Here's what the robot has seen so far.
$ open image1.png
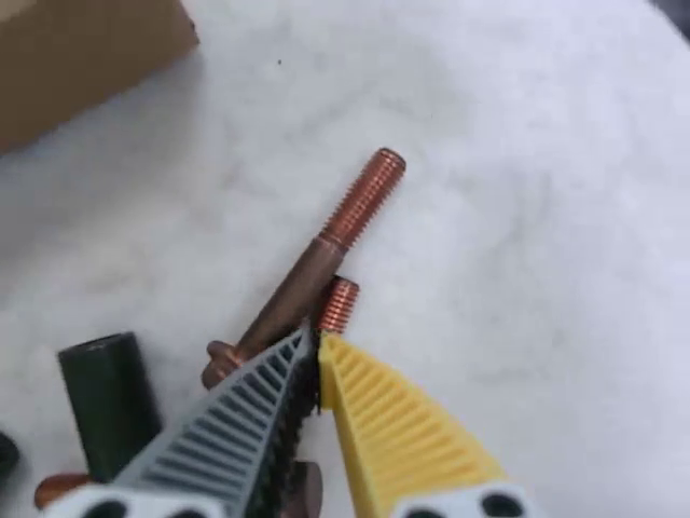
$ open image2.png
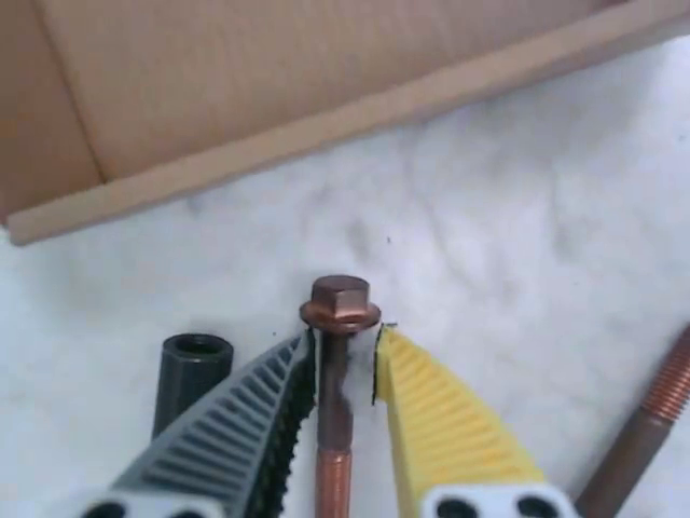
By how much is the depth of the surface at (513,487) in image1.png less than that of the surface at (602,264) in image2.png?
5.5 cm

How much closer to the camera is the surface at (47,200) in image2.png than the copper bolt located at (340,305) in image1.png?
2.4 cm

